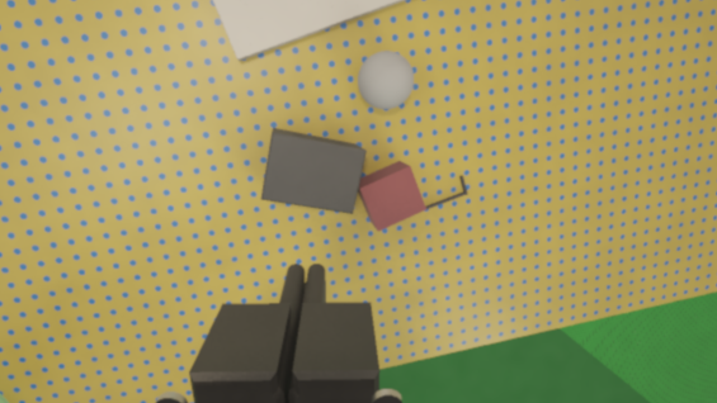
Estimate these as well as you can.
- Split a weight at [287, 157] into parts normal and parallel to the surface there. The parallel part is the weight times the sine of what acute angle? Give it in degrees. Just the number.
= 0
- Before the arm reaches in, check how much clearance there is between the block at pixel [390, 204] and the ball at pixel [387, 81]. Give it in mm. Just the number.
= 44
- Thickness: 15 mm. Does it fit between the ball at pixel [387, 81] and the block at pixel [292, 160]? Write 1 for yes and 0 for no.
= 1
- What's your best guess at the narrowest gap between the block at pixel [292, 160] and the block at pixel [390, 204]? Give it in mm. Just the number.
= 5
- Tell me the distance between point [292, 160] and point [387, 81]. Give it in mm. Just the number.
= 82
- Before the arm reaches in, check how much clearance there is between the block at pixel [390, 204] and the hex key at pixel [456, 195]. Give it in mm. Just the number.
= 7
